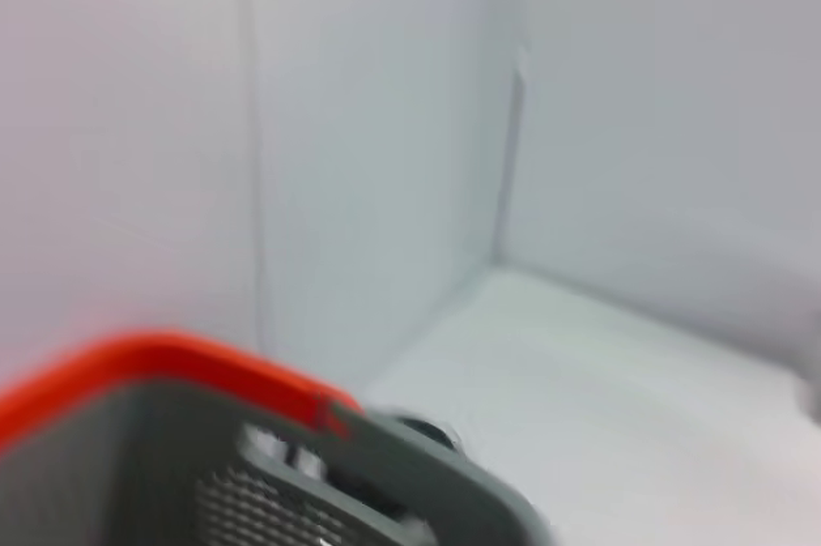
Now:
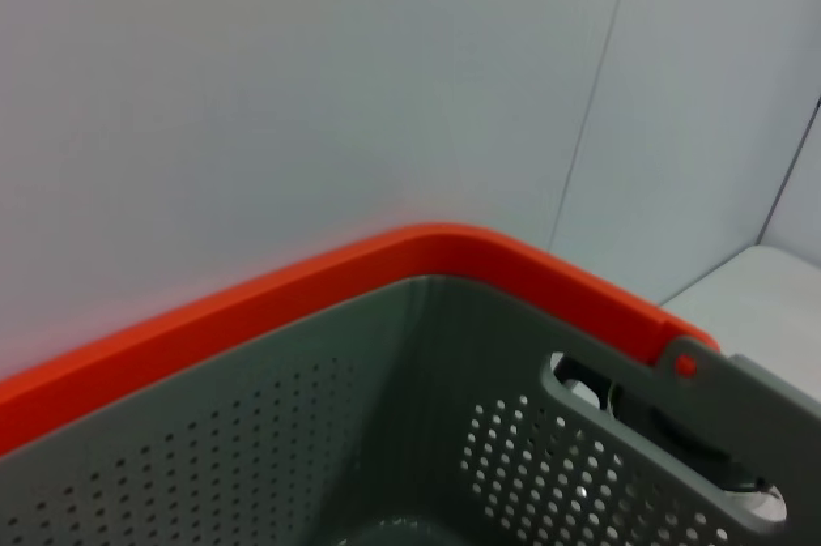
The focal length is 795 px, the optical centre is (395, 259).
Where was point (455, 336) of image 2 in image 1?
[166, 432]
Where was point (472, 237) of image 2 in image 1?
[160, 343]
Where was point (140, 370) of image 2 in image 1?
out of view
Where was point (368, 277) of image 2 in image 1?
[60, 402]
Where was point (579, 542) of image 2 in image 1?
out of view
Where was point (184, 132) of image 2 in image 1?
out of view
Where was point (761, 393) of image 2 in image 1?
[391, 439]
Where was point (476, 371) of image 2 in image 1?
[193, 458]
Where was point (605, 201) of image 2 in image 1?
[319, 269]
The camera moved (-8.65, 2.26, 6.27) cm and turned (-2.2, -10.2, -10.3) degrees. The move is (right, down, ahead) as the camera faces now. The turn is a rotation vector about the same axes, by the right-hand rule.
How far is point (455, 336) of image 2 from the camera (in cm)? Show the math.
In image 1: (166, 432)
Lens distortion: small
Corrected for the turn = (166, 432) rotated by (2.2, 10.2, 10.3) degrees = (291, 365)
Disparity in x = 291 - 455 = -164 px
Pixels from centre = 291 - 395 = -104 px
Depth = (focal length × move right - pixels from centre × move ahead) / disparity = (795 × (-8.65) - (-104) × 6.27) / (-164) = (-6876.75 - (-652.08)) / (-164) = -6224.67 / (-164) = 38.0 cm
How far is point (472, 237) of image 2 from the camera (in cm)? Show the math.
In image 1: (160, 343)
Lens distortion: small
Corrected for the turn = (160, 343) rotated by (2.2, 10.2, 10.3) degrees = (299, 281)
Disparity in x = 299 - 472 = -173 px
Pixels from centre = 299 - 395 = -96 px
Depth = (focal length × move right - pixels from centre × move ahead) / disparity = (795 × (-8.65) - (-96) × 6.27) / (-173) = (-6876.75 - (-601.92)) / (-173) = -6274.83 / (-173) = 36.3 cm
